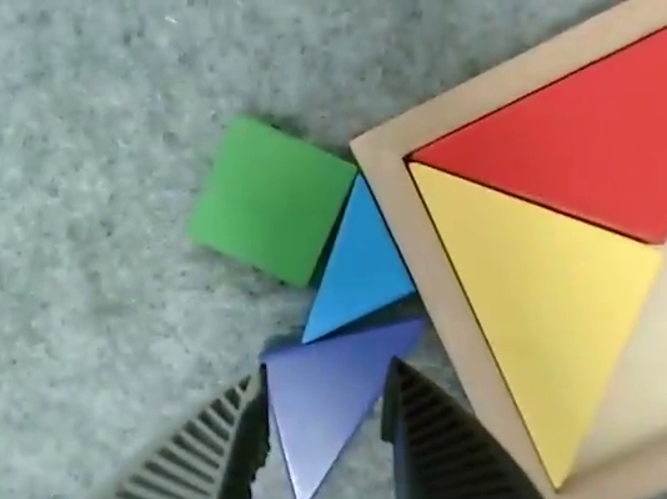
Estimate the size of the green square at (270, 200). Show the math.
Actual span: about 3.5 cm
Edge pixels: (211, 175), (333, 228)
Span in pixels = sqrt((333 - 211)^2 + (228 - 175)^2) = 133 px
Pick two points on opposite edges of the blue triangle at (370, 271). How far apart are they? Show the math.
Actual span: about 2.4 cm
Edge pixels: (328, 257), (413, 286)
Span in pixels = sqrt((413 - 328)^2 + (286 - 257)^2) = 90 px
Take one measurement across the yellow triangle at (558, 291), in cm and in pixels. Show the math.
Actual span: about 4.8 cm
Edge pixels: (481, 327), (653, 248)
Span in pixels = sqrt((653 - 481)^2 + (327 - 248)^2) = 189 px
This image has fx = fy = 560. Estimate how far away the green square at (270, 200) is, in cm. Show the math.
Distance from the camera = focal length * actual span / span in pixels = 560 * 3.5 / 133 = 14.7 cm
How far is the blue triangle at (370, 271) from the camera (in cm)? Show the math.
Distance from the camera = focal length * actual span / span in pixels = 560 * 2.4 / 90 = 14.9 cm
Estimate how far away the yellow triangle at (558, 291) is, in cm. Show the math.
Distance from the camera = focal length * actual span / span in pixels = 560 * 4.8 / 189 = 14.2 cm
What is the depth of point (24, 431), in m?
0.17
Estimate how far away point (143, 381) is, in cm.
16.7
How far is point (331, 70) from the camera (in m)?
0.15
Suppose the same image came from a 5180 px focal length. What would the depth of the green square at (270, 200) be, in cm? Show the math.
Distance from the camera = focal length * actual span / span in pixels = 5180 * 3.5 / 133 = 136.3 cm
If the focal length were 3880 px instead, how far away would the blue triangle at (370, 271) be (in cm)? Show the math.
Distance from the camera = focal length * actual span / span in pixels = 3880 * 2.4 / 90 = 103.5 cm
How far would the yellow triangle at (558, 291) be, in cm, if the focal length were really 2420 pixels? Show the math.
Distance from the camera = focal length * actual span / span in pixels = 2420 * 4.8 / 189 = 61.5 cm
